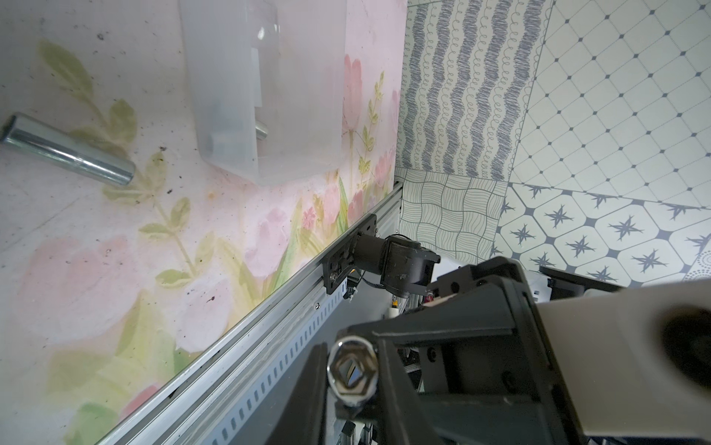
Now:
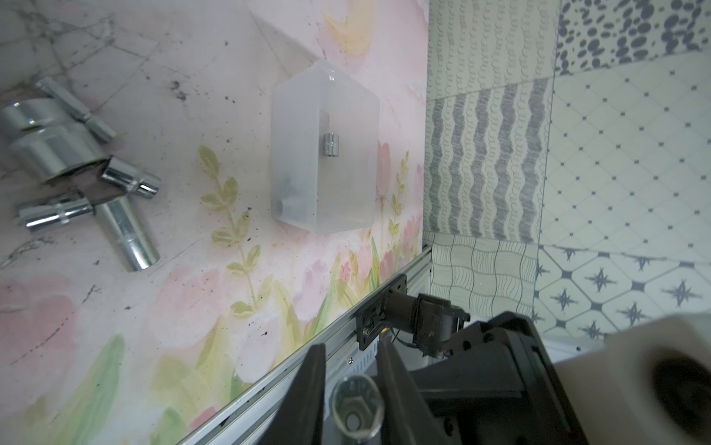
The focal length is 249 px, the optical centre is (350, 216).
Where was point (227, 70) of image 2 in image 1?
out of view
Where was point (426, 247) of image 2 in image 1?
[397, 184]
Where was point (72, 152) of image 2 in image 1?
out of view
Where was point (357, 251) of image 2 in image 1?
[322, 195]
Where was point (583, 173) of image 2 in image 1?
[565, 106]
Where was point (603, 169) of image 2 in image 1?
[587, 102]
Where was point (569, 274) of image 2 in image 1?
[532, 211]
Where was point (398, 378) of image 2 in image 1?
on the gripper
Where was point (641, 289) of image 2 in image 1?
[592, 225]
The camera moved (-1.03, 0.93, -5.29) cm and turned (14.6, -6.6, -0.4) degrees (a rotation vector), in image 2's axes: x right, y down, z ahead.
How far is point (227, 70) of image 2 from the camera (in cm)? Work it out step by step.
In image 1: out of view, so can't triangulate
Estimated depth ≈ 22.0 cm
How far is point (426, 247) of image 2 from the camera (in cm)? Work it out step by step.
In image 1: (397, 184)
Lens distortion: small
Corrected for the turn = (397, 184) rotated by (-14.6, 6.6, 0.4) degrees = (428, 248)
Parallax in x = 428 − 426 = 2 px, too small to triangulate
Estimated depth ≈ 75.5 cm
